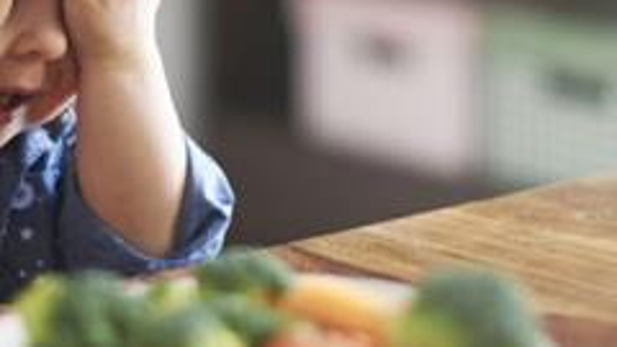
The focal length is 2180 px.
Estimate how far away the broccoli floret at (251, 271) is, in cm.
85.2
